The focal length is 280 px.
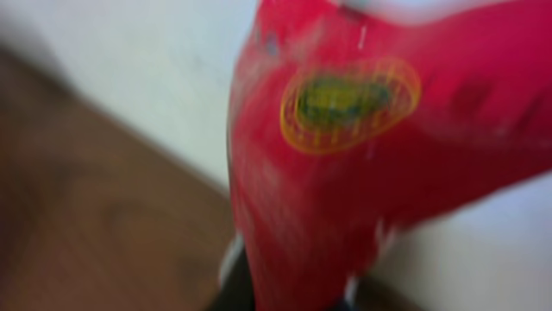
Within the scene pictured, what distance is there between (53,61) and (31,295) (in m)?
0.37

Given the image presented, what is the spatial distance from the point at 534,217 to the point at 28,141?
527mm

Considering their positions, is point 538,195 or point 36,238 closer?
point 538,195

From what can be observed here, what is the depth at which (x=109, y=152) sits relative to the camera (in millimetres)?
366

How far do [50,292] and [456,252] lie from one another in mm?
355

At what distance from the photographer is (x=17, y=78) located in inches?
17.63

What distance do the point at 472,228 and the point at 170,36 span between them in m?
0.32

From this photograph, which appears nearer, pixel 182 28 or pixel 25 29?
pixel 182 28

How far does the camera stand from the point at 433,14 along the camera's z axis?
0.507 feet

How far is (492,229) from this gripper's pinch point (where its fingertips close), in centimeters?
20.3

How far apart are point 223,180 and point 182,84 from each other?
12.8 centimetres

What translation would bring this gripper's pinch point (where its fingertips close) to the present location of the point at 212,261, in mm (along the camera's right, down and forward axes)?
(-62, 74, 189)

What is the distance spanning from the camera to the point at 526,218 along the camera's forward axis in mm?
193

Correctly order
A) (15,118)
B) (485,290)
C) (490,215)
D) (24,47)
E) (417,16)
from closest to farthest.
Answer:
(417,16) < (490,215) < (485,290) < (15,118) < (24,47)

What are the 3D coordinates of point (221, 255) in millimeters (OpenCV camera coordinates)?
(-54, 105, 290)

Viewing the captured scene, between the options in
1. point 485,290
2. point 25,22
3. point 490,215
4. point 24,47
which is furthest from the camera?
point 24,47

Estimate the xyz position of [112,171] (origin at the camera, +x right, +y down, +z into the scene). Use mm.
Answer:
(-199, 21, 345)

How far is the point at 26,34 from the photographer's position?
1.440 ft

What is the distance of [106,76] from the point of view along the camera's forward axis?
384 millimetres

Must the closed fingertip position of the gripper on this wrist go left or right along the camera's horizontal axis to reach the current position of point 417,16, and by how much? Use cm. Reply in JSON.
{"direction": "right", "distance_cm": 8.2}

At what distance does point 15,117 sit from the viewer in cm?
38.6

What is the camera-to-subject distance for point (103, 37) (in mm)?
341

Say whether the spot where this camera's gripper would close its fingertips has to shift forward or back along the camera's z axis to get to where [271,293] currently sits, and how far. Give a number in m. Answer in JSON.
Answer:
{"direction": "back", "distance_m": 0.034}

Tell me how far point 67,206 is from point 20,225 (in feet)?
0.14

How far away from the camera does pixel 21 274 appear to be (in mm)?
250

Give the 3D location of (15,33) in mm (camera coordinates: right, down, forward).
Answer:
(-419, -196, 452)

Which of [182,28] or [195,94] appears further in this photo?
[195,94]
